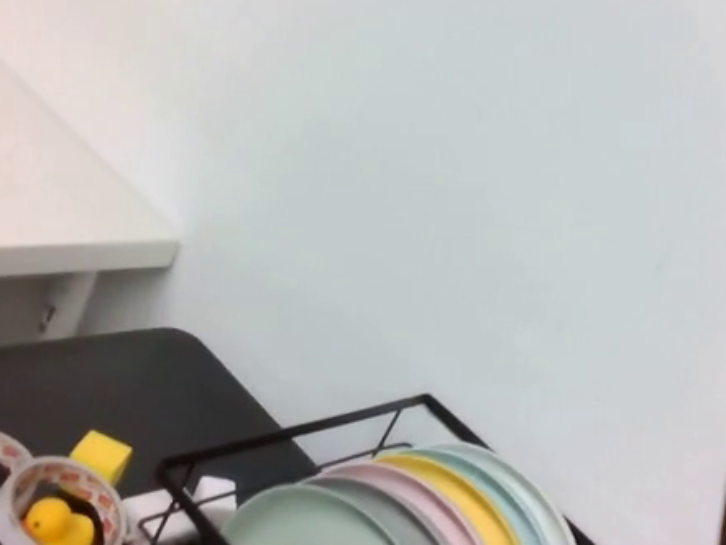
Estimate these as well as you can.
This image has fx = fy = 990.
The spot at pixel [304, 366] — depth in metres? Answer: 0.973 m
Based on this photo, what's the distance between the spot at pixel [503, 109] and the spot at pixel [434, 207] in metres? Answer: 0.108 m
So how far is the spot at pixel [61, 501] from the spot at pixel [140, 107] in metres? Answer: 0.535 m
